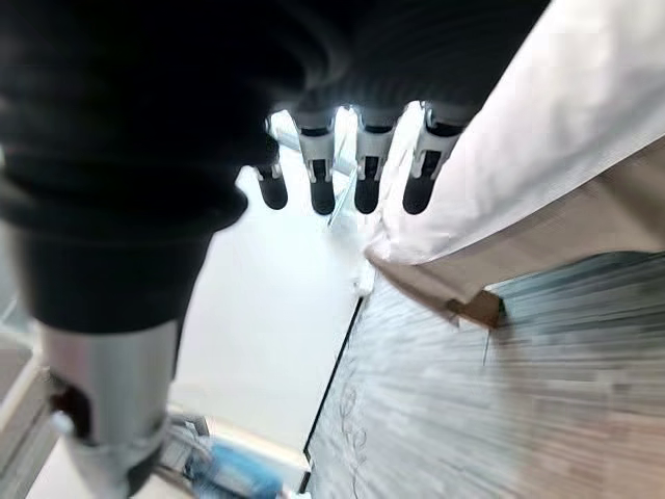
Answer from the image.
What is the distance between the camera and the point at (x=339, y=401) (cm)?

212.4 centimetres

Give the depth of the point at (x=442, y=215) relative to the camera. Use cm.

54.5 centimetres

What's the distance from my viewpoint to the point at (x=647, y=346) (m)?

0.613 metres

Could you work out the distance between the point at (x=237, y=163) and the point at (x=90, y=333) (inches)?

1.8 inches

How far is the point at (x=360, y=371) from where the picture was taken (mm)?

2011 millimetres

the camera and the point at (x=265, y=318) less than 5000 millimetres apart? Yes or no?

yes

